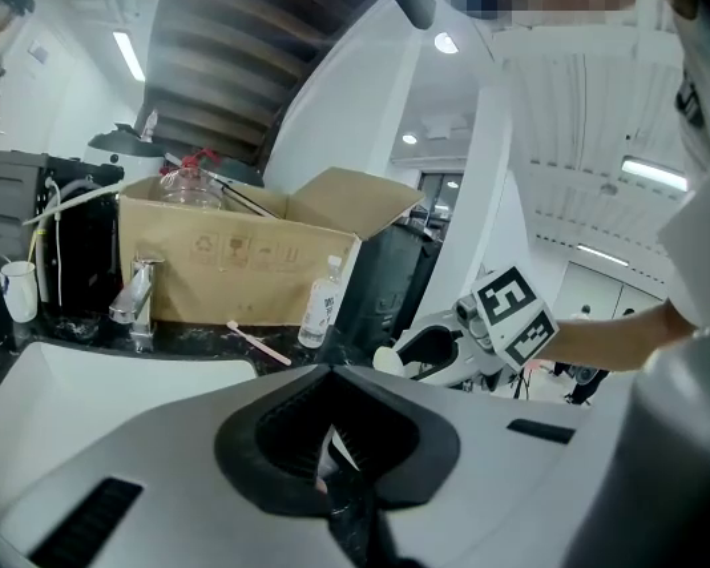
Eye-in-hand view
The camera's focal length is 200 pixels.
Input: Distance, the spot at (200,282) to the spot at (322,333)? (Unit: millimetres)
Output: 296 mm.
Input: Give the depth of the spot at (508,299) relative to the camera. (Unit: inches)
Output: 7.2 in.
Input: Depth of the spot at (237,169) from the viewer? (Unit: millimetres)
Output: 1059 mm.
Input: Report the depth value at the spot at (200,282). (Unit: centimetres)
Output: 34.2 cm.
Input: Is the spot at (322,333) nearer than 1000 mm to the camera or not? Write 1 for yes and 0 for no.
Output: 1
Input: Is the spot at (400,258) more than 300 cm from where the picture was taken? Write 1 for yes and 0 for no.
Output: 0
